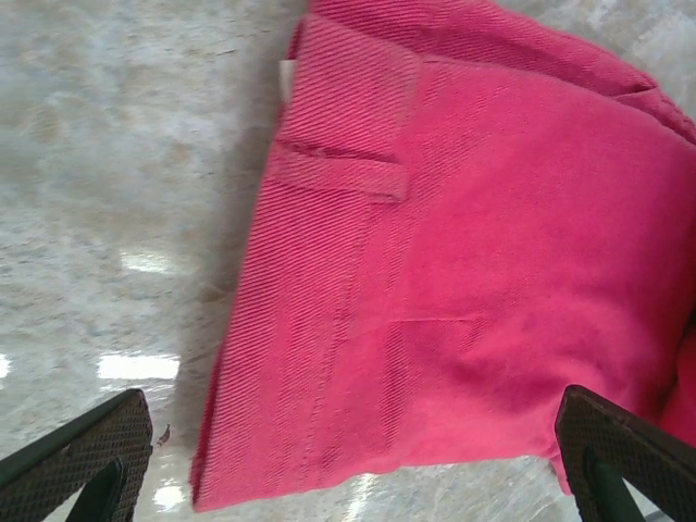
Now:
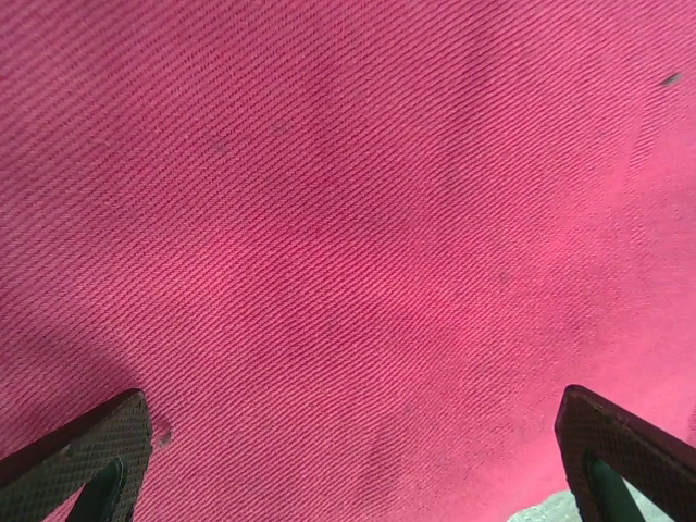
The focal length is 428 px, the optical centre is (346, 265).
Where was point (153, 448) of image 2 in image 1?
moved
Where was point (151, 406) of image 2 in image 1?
moved
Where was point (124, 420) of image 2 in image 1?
on the gripper
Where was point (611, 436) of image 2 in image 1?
on the gripper
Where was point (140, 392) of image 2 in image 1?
on the gripper
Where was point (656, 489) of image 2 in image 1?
on the gripper
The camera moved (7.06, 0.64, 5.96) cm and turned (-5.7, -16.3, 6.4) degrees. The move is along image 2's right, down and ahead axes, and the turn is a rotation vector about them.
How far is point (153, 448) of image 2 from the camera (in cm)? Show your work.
Match in image 1: it moved, so can't triangulate
Depth ≈ 10.1 cm
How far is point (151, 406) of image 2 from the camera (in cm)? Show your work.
Match in image 1: it moved, so can't triangulate
Depth ≈ 9.9 cm
